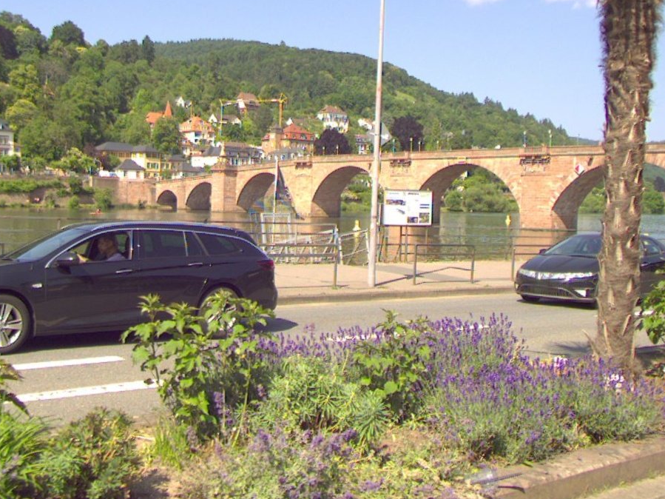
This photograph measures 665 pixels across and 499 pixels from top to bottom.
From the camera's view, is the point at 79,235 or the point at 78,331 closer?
the point at 79,235

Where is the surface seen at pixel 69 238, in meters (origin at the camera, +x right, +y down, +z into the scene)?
(-3.10, -0.13, 8.26)

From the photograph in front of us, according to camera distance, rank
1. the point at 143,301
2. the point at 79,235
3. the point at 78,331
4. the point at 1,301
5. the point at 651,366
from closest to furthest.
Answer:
the point at 143,301 < the point at 651,366 < the point at 1,301 < the point at 79,235 < the point at 78,331

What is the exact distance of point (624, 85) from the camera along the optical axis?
5.27 metres

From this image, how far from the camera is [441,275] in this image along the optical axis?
1801 centimetres

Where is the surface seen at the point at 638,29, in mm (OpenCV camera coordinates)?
(2034, -1437, 5238)

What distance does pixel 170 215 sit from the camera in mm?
17170

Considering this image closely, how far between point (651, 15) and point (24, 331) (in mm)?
7329

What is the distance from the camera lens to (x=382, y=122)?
15672mm

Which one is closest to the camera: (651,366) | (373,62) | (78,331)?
(651,366)

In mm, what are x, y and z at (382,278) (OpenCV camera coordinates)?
(1032, 594, 16609)

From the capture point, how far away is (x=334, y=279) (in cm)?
1578

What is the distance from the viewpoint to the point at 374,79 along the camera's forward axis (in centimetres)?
1575

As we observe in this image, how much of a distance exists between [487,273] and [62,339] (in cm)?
1304

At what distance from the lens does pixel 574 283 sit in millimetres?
14912

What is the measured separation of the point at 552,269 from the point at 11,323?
10.7 metres

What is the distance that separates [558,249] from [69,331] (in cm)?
1033

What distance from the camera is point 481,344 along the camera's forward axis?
5241 mm

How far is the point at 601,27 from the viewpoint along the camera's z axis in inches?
211

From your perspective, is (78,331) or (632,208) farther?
(78,331)

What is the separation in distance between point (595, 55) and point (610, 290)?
1.59 metres

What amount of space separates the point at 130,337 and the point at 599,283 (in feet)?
17.8

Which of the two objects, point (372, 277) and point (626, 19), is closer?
point (626, 19)
